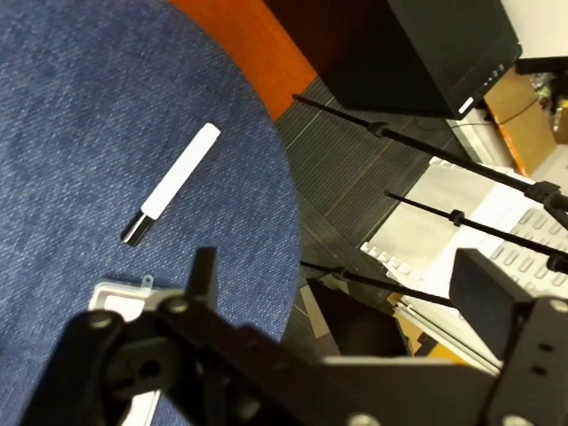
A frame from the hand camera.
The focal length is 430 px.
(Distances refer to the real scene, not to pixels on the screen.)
I want to know how far the spot at (71,192) is from the spot at (499,132). No need to be exact. about 1233 mm
Estimate the camera's range to the spot at (31,144). No need to be exact. about 361 mm
hey which is further back, the spot at (232,355) or the spot at (499,132) the spot at (499,132)
Is distance camera to the spot at (71,192) smaller than 200 mm? no
Quick one: depth of the spot at (502,234)? No need to be exact. about 900 mm
